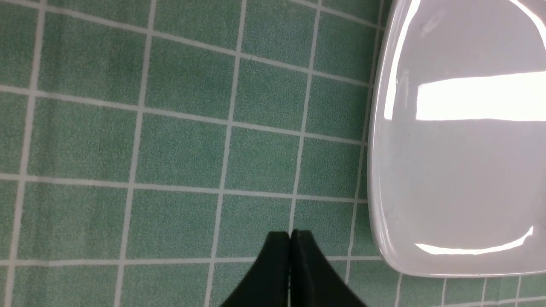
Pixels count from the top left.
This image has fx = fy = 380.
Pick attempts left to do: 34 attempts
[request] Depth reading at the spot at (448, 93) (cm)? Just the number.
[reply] 27.4
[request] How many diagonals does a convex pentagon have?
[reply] Five diagonals
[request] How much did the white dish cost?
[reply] I can't tell the price of the dish from the photo.
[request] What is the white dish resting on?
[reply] A green surface with pale grid lines
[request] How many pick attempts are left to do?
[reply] There are 34 attempts left.
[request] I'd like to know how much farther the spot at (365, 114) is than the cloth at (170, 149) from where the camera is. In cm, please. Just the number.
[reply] 5.8
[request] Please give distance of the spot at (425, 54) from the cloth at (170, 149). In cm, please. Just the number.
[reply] 17.9
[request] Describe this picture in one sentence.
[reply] A shiny white dish with rounded corners sits on a green surface with a grid of pale lines, with dark gripper tips showing at the bottom edge.
